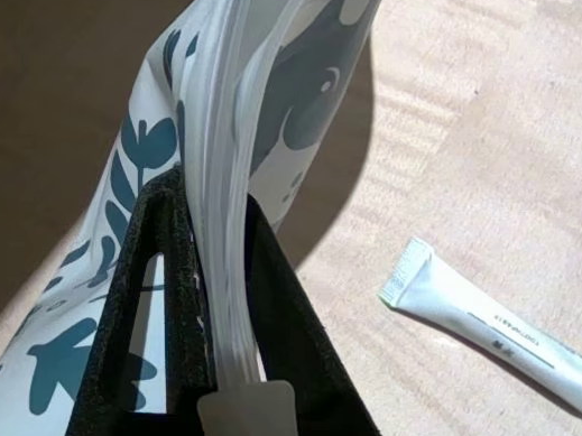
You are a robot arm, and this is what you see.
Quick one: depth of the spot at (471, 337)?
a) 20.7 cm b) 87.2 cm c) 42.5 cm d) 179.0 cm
a
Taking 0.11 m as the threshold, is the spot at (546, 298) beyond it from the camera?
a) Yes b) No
a
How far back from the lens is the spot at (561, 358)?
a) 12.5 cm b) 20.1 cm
b
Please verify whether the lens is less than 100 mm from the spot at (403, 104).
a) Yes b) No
b
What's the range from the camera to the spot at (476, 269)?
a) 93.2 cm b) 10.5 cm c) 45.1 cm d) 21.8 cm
d
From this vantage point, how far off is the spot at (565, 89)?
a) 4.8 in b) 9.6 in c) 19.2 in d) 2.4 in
b
